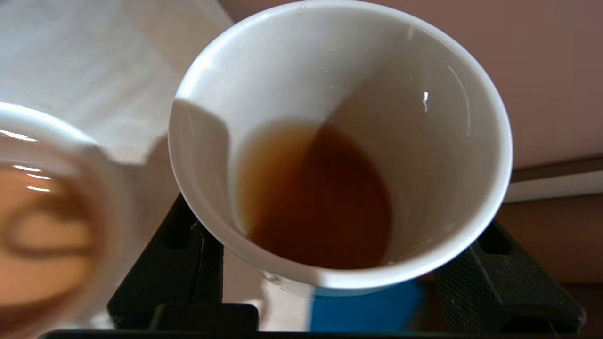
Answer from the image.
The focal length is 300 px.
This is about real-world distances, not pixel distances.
From the point at (585, 69) to the point at (576, 273) it is 0.351 meters.
The range from the camera to the point at (585, 69) is 0.296 meters.
From the viewpoint of this photo, the point at (90, 58) is 0.224 meters away.
